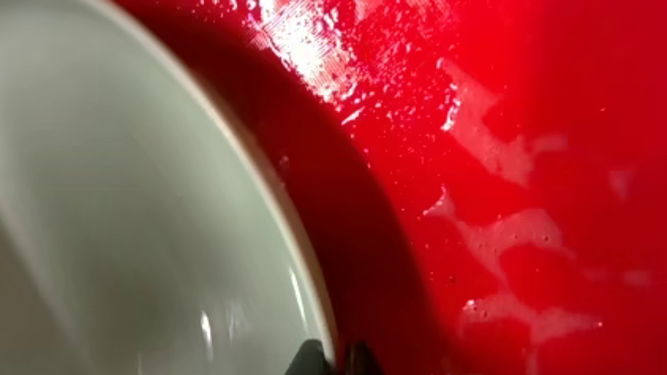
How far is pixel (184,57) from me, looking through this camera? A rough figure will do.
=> In camera coordinates, pixel (184,57) has a depth of 11 cm.
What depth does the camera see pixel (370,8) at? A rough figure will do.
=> From where the picture was taken, pixel (370,8) is about 9 cm away.
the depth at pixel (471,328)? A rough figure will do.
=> From the lens, pixel (471,328) is about 10 cm away.
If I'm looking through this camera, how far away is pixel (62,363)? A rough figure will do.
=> Pixel (62,363) appears at a camera distance of 13 cm.
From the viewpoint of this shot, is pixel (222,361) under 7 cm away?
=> No.
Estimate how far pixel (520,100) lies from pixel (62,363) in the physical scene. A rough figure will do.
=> The estimated distance from pixel (520,100) to pixel (62,363) is 13 cm.
